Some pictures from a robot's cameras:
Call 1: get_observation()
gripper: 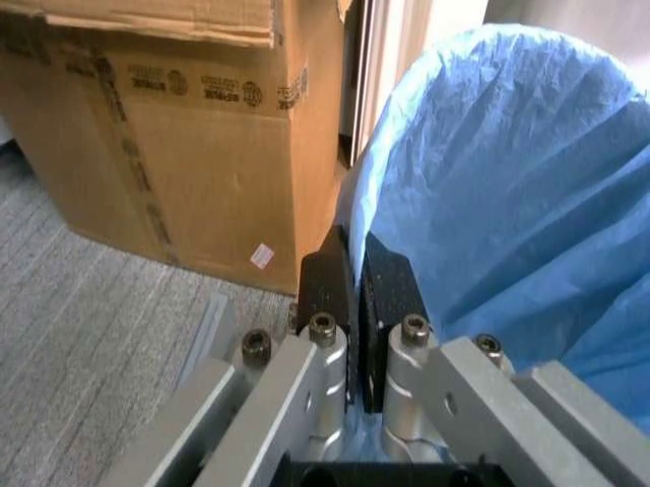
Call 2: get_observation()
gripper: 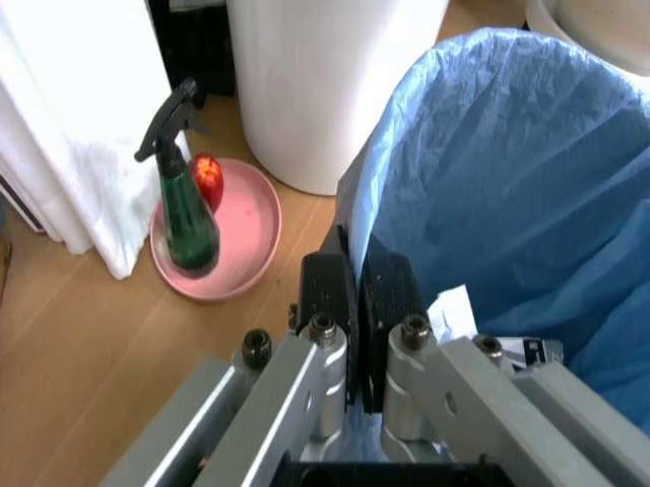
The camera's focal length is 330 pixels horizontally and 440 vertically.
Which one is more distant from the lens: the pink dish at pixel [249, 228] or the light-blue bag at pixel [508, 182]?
That's the pink dish.
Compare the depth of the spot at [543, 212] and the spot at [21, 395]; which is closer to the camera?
The spot at [543, 212] is closest.
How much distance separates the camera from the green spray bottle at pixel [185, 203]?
43.6 cm, roughly.
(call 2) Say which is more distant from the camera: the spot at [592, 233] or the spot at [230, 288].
That would be the spot at [230, 288].
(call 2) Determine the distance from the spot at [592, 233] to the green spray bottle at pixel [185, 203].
About 42.3 cm apart.
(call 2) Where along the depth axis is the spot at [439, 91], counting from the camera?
Roughly 15.9 cm from the viewpoint.
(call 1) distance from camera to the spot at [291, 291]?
The camera is 61.5 cm from the spot at [291, 291].
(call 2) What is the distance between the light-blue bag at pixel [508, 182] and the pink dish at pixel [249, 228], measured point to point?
Best guess: 43.2 cm.
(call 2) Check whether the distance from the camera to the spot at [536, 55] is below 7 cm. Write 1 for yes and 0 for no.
0
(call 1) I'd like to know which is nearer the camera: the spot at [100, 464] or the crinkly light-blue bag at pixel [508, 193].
Closer: the crinkly light-blue bag at pixel [508, 193]
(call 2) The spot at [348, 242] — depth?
Maybe 12.8 cm.
